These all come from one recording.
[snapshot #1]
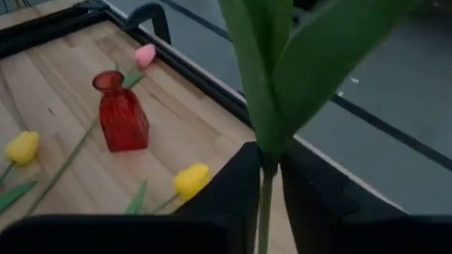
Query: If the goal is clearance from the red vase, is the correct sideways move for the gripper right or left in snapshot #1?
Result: right
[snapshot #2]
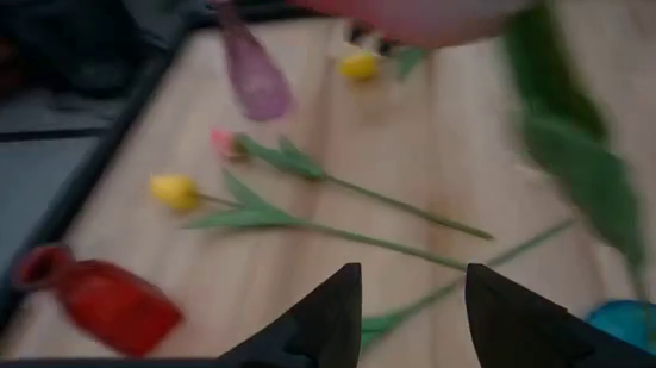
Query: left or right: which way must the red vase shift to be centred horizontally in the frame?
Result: right
